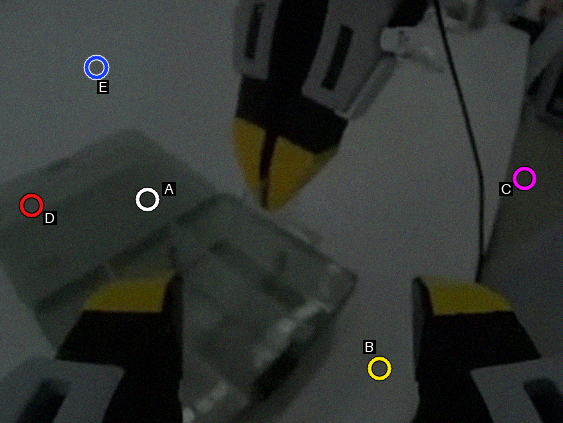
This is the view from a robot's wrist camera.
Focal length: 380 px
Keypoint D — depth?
Approximately 0.252 m.
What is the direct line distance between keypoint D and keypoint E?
Approximately 0.318 m.
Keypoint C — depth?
Its depth is about 1.898 m.
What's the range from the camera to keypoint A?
Depth: 0.277 m.
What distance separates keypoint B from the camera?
Roughly 0.240 m.
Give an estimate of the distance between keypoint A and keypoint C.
I'd say 2.217 m.
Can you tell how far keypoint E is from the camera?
Roughly 0.481 m.
